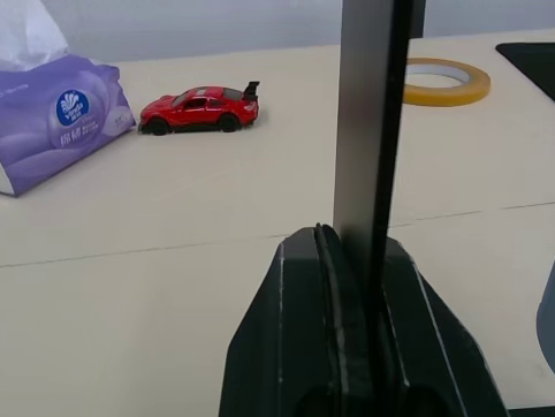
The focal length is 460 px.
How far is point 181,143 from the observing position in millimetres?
363

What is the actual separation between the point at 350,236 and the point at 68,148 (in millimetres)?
304

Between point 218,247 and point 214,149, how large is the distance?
127 mm

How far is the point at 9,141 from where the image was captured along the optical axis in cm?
29.2

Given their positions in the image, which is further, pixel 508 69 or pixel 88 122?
pixel 508 69

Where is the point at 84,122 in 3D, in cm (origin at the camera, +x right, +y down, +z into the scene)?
(-14.3, -6.3, 33.8)

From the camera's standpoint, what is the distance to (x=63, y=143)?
32.5cm

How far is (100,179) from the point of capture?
321mm

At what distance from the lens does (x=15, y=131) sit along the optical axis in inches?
11.58

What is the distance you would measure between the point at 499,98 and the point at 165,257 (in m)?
0.338

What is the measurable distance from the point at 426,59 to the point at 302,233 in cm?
46.5

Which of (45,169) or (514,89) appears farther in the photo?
(514,89)

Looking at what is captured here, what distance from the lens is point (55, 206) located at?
29.3 cm

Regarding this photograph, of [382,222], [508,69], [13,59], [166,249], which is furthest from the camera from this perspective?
[508,69]

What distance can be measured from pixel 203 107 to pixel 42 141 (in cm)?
12.2

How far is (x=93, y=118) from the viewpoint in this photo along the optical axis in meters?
0.346

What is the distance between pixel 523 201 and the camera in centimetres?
25.9

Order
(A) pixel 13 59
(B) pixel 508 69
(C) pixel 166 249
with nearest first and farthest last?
1. (C) pixel 166 249
2. (A) pixel 13 59
3. (B) pixel 508 69

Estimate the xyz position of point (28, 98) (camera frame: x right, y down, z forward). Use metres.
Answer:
(-0.164, -0.072, 0.302)

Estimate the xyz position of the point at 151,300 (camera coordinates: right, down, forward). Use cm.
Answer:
(-5.9, 4.3, 21.2)

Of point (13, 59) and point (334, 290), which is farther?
point (13, 59)

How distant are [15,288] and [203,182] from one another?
12.7 cm

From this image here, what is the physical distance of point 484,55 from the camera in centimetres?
52.1
